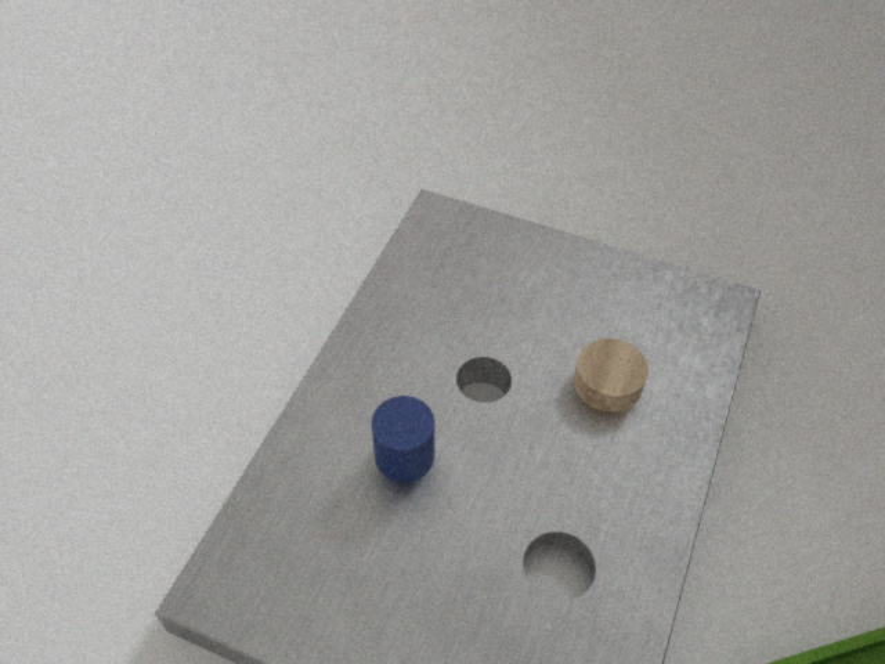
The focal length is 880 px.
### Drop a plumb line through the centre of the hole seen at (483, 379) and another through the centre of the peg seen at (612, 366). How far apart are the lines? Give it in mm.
43

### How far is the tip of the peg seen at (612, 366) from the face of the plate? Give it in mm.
9

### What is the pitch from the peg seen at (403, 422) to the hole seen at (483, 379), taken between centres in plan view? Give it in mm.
40

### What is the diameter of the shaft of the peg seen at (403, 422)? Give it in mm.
19

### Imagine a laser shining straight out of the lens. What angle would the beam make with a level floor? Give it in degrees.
52

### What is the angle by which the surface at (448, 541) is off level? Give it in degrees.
0

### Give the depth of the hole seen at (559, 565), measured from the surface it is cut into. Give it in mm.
9

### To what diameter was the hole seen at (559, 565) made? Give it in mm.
22

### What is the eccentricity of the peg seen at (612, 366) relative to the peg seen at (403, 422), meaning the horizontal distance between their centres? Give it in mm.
75

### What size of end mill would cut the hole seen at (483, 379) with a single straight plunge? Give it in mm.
19

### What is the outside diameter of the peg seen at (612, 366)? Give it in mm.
24

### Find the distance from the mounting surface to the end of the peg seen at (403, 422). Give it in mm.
20

